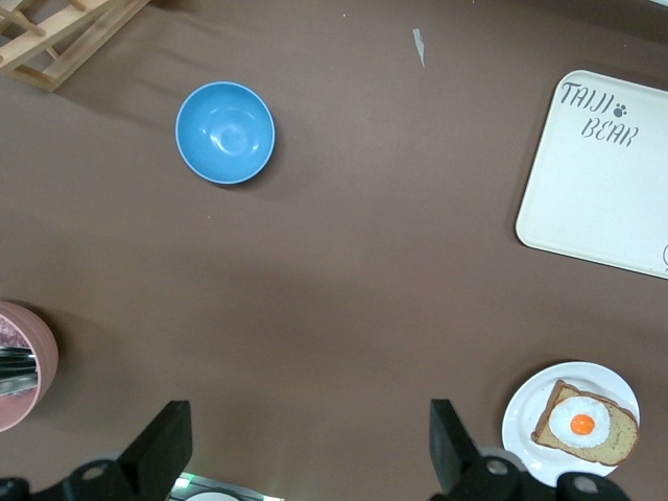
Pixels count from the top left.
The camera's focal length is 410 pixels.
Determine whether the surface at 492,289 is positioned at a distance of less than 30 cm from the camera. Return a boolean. false
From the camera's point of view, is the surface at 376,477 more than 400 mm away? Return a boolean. true
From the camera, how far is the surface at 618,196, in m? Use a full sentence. The camera sees the surface at 618,196 at a depth of 0.615 m.
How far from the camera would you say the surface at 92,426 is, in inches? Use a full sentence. The camera is separated from the surface at 92,426 by 26.2 in.
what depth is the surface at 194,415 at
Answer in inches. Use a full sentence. The surface at 194,415 lies at roughly 26.2 in from the camera.
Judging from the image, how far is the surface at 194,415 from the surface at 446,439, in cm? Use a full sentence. Between the surface at 194,415 and the surface at 446,439, the distance is 64.1 cm.
